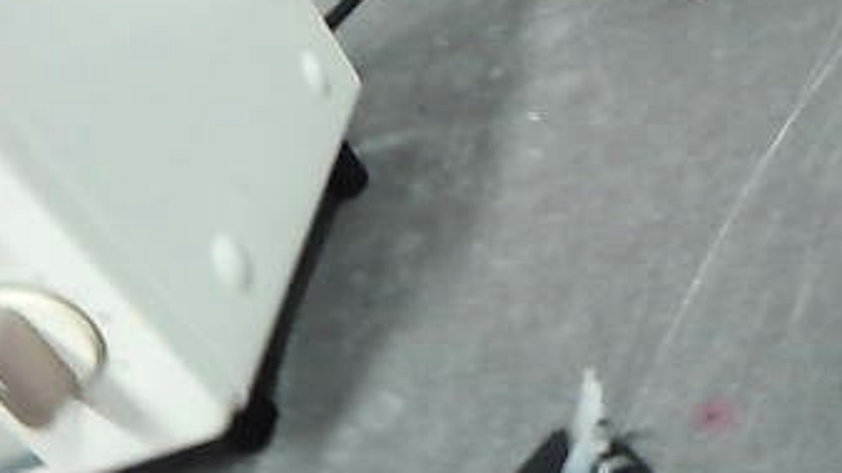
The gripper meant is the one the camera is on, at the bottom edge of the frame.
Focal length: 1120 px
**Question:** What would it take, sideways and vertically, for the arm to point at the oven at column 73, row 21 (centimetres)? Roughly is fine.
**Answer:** left 14, up 2

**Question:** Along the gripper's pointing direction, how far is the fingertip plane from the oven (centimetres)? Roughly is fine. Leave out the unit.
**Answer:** 19

